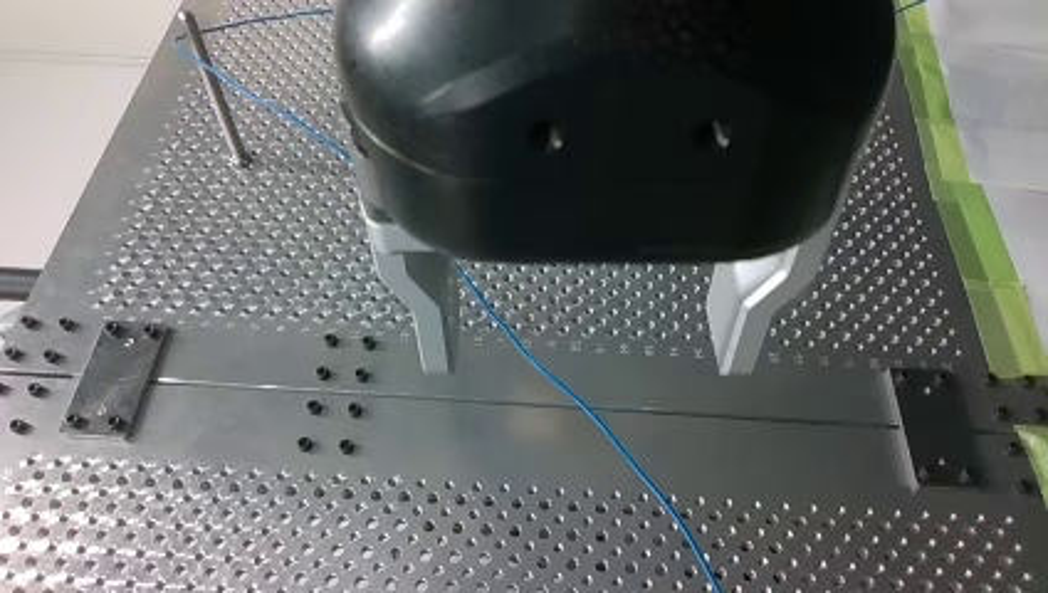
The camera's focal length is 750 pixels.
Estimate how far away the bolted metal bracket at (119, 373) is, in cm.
58.9
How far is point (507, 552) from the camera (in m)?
0.513
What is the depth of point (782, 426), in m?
0.573
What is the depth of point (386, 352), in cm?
59.9
